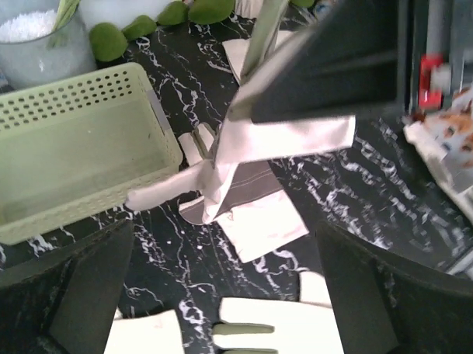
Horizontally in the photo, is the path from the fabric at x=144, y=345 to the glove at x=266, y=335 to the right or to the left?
right
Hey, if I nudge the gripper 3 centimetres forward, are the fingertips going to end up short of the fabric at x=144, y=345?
no
